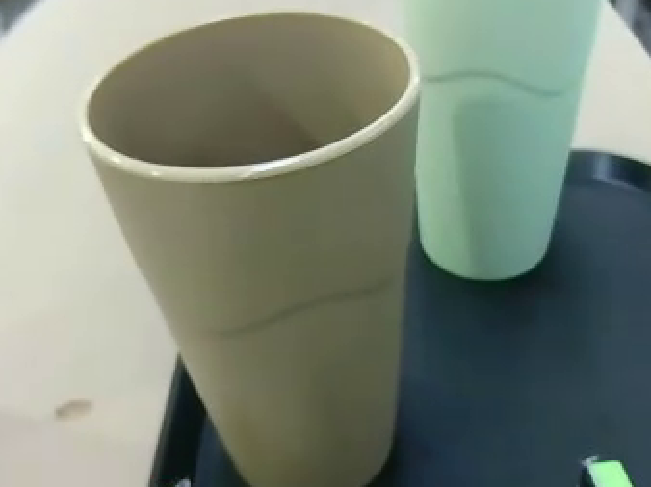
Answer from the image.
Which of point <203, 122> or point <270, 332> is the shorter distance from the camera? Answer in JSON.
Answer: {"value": "point <270, 332>"}
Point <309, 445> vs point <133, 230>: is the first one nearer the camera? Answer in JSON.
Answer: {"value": false}
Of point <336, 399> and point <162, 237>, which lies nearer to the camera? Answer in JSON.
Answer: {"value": "point <162, 237>"}
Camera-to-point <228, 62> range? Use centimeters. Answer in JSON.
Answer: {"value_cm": 20.3}
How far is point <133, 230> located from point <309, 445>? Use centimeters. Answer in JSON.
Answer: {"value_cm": 9.8}
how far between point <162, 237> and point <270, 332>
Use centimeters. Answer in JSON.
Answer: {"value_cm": 3.9}
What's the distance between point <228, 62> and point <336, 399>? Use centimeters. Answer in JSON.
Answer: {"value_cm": 10.5}
